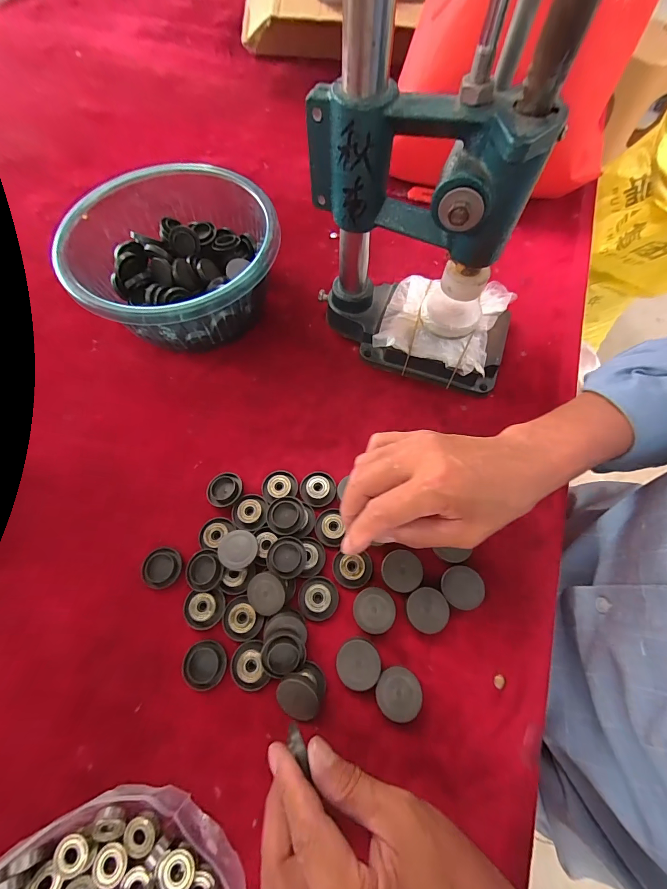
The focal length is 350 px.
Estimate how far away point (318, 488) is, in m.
0.319
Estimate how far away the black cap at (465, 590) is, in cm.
28.6
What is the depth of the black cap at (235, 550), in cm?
29.6
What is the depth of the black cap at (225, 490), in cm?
32.4
